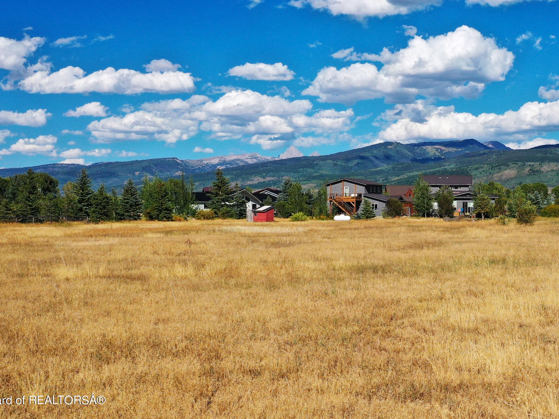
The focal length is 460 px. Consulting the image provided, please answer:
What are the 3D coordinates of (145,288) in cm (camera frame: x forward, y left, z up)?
(1679, 486, -287)

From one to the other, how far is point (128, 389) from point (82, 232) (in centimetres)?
4258

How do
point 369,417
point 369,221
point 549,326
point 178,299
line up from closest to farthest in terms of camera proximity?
point 369,417, point 549,326, point 178,299, point 369,221

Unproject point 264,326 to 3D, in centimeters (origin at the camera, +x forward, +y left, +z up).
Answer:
(1144, 37, -290)

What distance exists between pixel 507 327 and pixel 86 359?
376 inches

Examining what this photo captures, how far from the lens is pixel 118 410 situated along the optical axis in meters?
7.04

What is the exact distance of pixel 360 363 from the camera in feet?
29.4

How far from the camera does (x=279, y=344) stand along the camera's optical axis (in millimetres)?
10117

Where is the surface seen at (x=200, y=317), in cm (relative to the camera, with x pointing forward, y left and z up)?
(1241, 212, -289)

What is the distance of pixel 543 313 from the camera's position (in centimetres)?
1249

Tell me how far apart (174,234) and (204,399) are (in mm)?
37616

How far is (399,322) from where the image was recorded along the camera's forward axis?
11.8 metres

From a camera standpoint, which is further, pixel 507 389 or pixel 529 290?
pixel 529 290

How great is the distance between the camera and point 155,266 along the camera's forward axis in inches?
875

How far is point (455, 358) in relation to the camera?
358 inches

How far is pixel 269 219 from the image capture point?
74888mm

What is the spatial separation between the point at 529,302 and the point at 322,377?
850 cm

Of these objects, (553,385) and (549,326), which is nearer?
(553,385)

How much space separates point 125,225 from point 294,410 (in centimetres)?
5709

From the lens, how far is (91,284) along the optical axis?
17.5m

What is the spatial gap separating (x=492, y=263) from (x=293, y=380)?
17345 millimetres

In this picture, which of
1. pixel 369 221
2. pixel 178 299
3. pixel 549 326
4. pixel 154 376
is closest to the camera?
pixel 154 376

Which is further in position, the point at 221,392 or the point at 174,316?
the point at 174,316
